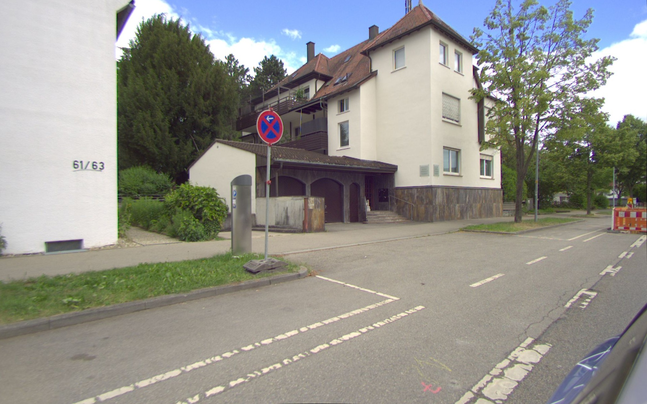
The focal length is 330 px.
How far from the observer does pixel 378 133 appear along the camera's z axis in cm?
2157

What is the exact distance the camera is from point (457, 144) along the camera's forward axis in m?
20.6

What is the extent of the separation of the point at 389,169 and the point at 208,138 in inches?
579

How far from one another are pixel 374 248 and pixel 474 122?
16141mm

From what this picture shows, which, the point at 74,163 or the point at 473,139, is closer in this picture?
the point at 74,163

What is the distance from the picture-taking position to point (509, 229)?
1462 cm

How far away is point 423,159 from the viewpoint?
19143mm

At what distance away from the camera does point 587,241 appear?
11805mm

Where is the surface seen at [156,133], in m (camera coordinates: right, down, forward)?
(-11.63, -4.48, 23.99)

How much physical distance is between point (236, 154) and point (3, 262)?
1117 cm

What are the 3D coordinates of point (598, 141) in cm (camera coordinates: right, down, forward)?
(2364, -464, 2827)

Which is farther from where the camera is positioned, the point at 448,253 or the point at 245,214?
the point at 245,214

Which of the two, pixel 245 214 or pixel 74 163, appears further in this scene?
pixel 245 214

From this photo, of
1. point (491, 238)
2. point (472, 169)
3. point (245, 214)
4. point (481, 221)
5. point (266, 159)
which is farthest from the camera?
point (472, 169)

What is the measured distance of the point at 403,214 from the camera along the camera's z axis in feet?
65.3

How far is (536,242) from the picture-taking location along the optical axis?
11.2 meters

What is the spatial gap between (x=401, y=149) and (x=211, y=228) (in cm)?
1330

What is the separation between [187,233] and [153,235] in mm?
2402

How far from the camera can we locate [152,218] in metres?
13.3

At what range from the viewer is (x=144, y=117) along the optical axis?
23996mm

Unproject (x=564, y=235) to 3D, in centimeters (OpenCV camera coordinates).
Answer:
(993, 146, 1353)

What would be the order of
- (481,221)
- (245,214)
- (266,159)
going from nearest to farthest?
(266,159), (245,214), (481,221)

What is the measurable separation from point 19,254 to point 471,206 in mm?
21408
